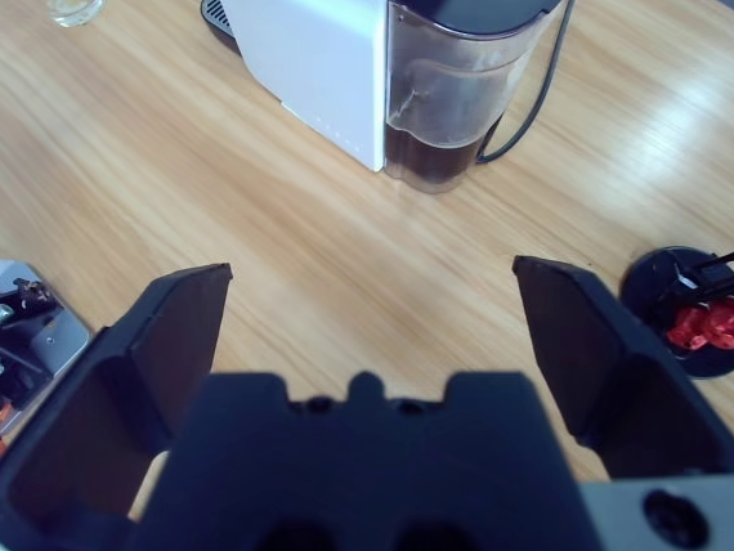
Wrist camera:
In terms of distance to the camera, which is greater: point (393, 144) or point (161, 177)? Tell me briefly.

Point (161, 177), it's more distant.

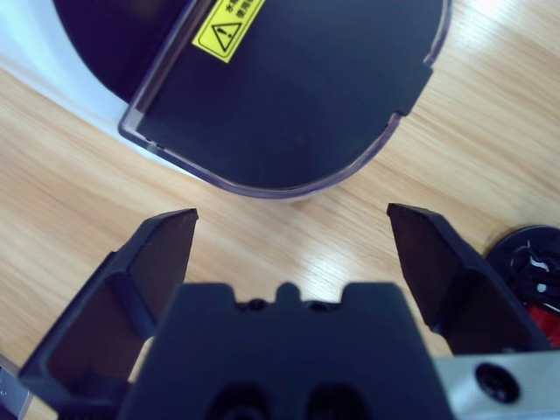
In terms of distance to the camera, which is greater: point (510, 122) or point (174, 91)? Tell me briefly.

Point (510, 122), it's more distant.

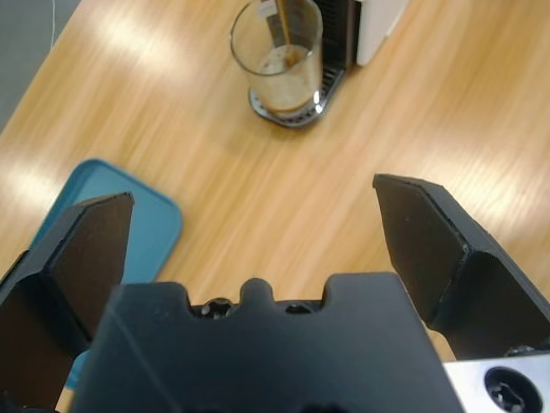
In terms of distance to the camera, which is greater: point (275, 94) or point (99, 287)? Tell me briefly.

Point (275, 94), it's more distant.

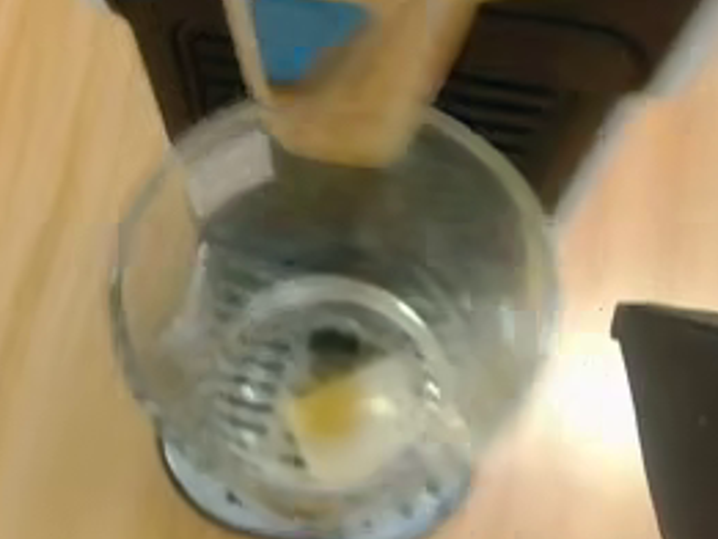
In terms of distance to the camera, which is greater: point (612, 133) or point (353, 6)? Tell me briefly.

Point (612, 133), it's more distant.

